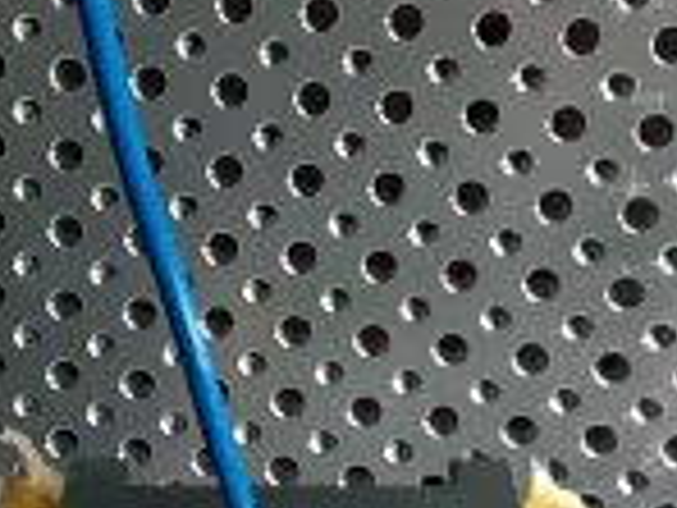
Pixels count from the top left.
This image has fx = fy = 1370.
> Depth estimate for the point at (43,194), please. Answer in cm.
It's 34.4 centimetres away.
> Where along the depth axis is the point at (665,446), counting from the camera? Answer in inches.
Maybe 13.9 inches.
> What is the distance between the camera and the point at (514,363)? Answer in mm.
About 347 millimetres.
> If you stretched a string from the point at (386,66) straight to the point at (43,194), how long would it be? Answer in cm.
It comes to 9.2 centimetres.
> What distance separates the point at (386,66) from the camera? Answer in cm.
Close to 32.7 centimetres.
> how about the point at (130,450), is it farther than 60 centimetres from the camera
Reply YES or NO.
NO
